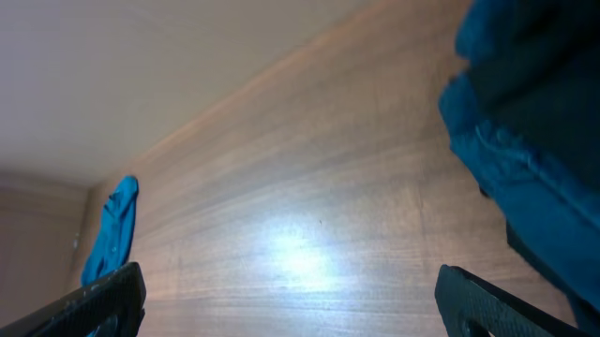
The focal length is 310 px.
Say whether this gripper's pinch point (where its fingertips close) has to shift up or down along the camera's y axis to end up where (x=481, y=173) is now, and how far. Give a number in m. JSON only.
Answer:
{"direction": "up", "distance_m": 0.031}

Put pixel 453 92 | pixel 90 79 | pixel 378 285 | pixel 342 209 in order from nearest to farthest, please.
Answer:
pixel 453 92, pixel 378 285, pixel 342 209, pixel 90 79

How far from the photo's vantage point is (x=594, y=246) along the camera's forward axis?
145mm

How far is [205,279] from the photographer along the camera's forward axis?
0.493 m

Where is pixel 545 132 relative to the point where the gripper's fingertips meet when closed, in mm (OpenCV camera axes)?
(135, -54, 69)

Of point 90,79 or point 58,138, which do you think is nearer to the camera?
point 90,79

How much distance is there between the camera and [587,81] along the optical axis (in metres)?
0.158

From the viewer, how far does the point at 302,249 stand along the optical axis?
387 mm

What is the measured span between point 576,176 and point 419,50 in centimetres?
25.7

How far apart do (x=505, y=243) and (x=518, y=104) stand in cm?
13.6

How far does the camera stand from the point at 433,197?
11.91 inches

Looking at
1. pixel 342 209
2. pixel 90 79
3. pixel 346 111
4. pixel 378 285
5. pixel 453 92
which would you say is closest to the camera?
pixel 453 92

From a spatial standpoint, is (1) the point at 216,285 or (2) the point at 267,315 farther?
(1) the point at 216,285

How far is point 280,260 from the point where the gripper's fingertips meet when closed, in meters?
0.323

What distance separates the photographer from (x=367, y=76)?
40.3 centimetres

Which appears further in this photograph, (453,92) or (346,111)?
(346,111)

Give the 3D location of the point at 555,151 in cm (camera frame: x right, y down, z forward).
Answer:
(13.6, -0.9, 15.9)

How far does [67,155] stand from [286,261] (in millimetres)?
769

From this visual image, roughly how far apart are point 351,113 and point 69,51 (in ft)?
1.542

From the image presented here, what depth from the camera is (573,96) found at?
0.522 feet

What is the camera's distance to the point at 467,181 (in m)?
0.287

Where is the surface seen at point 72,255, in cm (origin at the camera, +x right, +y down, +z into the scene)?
(-71.9, 28.1, 96.4)

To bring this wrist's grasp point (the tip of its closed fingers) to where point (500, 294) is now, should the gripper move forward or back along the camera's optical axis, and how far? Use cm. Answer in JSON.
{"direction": "back", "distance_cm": 2.4}

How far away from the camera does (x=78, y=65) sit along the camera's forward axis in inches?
20.67

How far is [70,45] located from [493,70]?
22.99 inches

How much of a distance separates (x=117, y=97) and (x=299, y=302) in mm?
538

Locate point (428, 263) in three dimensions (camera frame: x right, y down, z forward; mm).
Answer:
(125, 91, 287)
